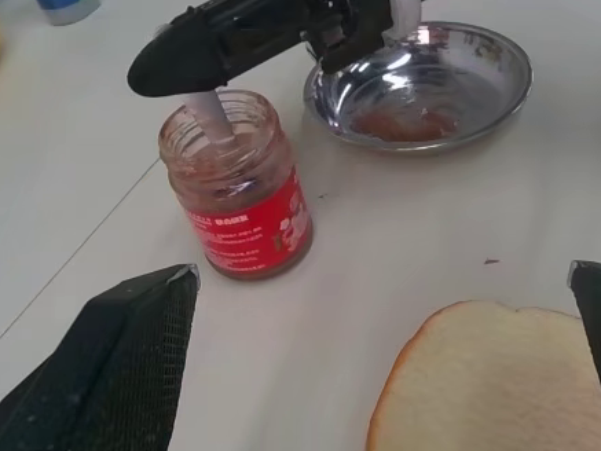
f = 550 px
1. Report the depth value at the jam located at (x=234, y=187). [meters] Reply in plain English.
In camera coordinates, the jam located at (x=234, y=187) has a depth of 0.228 m.
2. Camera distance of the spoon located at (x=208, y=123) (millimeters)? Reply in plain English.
In this image, the depth of the spoon located at (x=208, y=123) is roughly 230 mm.
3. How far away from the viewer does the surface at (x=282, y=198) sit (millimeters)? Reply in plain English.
Along the camera's viewing axis, the surface at (x=282, y=198) is 242 mm out.
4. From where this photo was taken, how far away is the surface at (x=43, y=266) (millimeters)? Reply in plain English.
The surface at (x=43, y=266) appears at a camera distance of 314 mm.
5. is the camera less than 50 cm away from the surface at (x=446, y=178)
Yes.
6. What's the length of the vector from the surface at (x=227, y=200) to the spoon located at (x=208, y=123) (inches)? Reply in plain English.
The spoon located at (x=208, y=123) lies at a distance from the surface at (x=227, y=200) of about 1.3 in.
